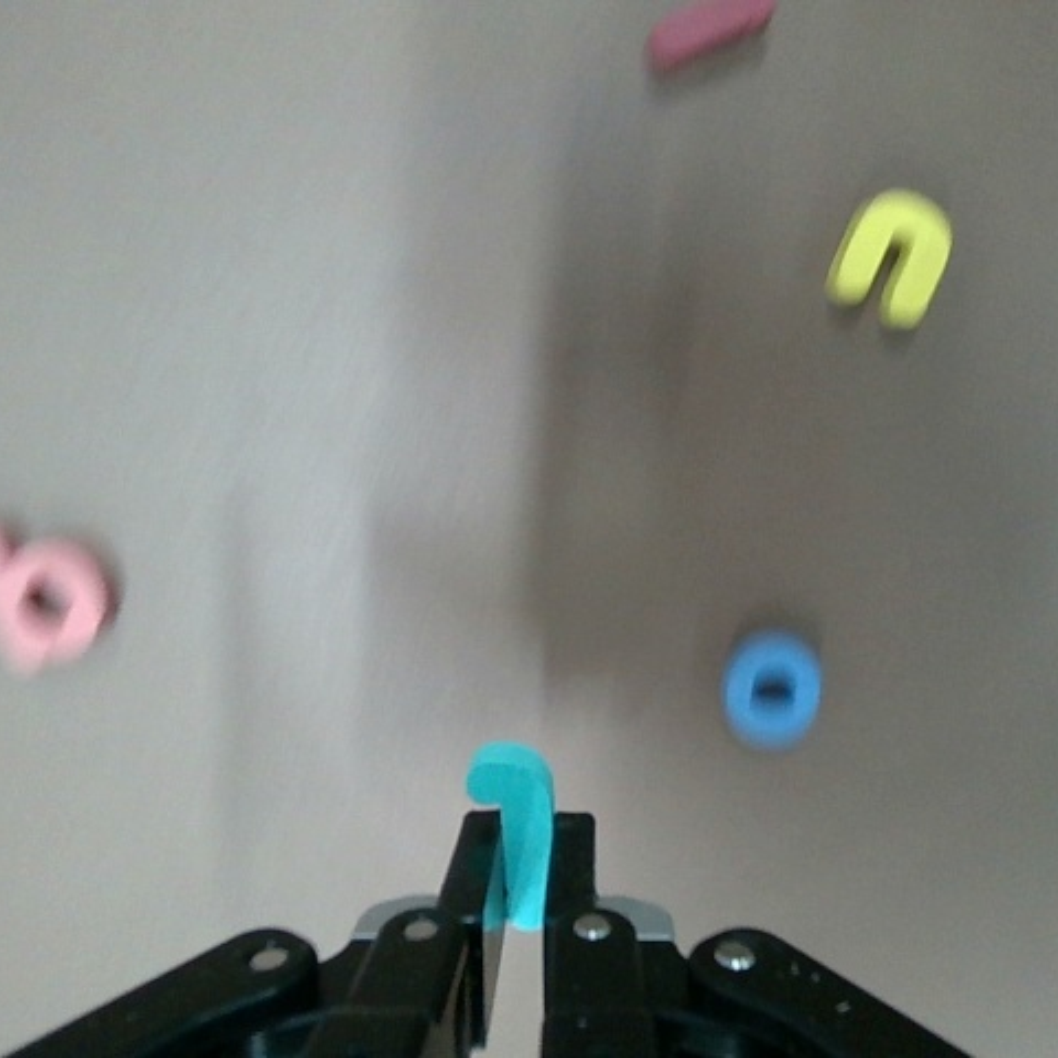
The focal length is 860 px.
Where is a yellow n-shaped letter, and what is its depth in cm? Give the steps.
Position in the image: (909, 221)
Edge pixels: (845, 234), (940, 276)
Size in the image = √((940 − 845)² + (276 − 234)²) = 104 px
True size ≈ 2.4 cm
Distance = focal length × true size / size in the image = 860 × 2.4 / 104 = 19.8 cm
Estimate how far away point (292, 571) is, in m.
0.205
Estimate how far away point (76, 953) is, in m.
0.221
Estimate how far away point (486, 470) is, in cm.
20.4
